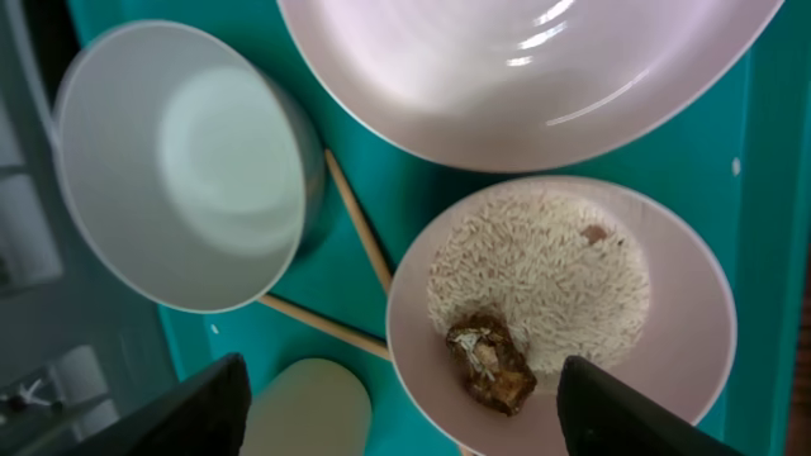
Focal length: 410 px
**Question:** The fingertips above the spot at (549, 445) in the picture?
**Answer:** yes

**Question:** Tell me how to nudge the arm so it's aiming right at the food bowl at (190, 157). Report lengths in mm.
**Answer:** left: 112 / up: 15

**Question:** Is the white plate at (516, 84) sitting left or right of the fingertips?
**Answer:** right

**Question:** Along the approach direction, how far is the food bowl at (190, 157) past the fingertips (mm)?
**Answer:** 138

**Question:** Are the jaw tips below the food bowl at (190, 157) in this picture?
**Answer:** yes

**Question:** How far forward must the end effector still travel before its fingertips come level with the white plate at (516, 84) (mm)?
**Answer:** 106

